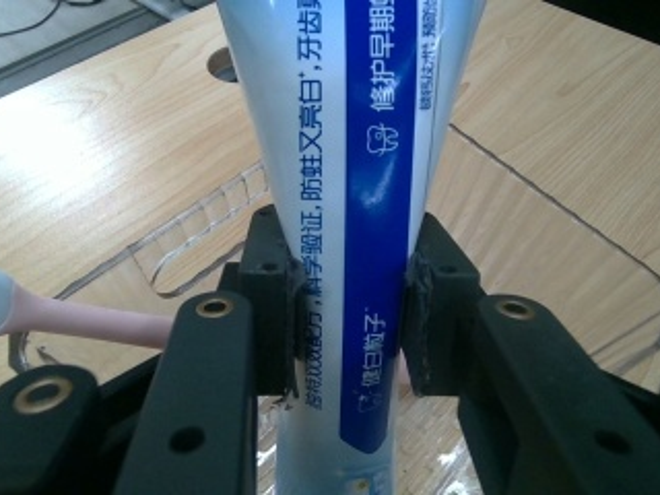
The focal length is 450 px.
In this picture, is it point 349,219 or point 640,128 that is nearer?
point 349,219

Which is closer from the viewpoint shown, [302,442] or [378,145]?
[378,145]

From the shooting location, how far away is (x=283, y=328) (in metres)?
0.082

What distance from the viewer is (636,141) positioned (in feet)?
0.965

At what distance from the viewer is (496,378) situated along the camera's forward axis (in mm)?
67

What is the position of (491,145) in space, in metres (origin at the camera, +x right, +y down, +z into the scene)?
(0.101, -0.064, 0.285)

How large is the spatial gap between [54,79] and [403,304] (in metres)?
0.324

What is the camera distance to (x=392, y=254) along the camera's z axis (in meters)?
0.086

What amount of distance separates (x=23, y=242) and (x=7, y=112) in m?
0.115

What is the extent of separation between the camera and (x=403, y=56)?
0.075 m

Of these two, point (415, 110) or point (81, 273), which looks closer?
point (415, 110)

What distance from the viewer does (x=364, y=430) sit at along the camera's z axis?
96 mm

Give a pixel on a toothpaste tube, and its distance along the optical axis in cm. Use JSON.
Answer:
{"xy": [359, 186], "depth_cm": 8.1}

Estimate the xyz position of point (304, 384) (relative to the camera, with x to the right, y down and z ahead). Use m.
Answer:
(-0.005, 0.029, 0.094)

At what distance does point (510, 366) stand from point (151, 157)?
0.818 feet

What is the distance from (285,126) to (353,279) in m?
0.031

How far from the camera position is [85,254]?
22.2 centimetres

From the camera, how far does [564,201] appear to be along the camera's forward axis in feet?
0.854
